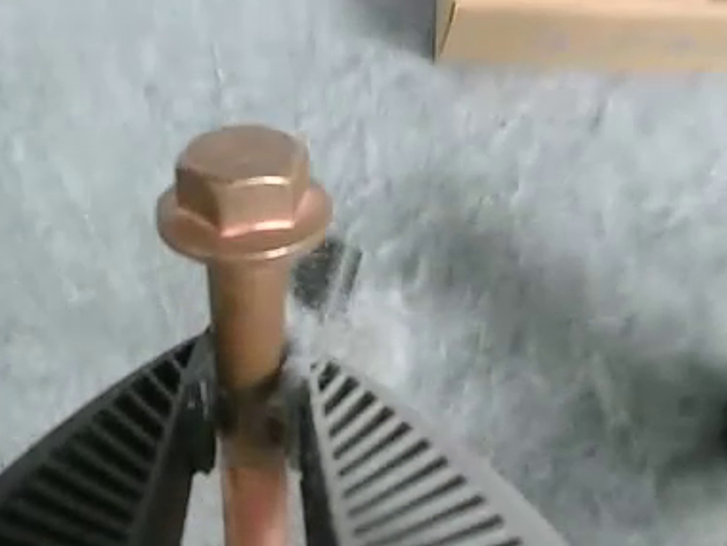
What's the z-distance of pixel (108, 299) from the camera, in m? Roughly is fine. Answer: approximately 0.33m
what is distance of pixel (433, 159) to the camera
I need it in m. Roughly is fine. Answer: approximately 0.35m
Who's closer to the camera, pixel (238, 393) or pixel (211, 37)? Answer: pixel (238, 393)
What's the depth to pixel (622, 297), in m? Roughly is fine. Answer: approximately 0.34m
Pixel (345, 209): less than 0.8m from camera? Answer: yes
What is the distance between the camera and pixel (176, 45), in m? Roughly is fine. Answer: approximately 0.35m
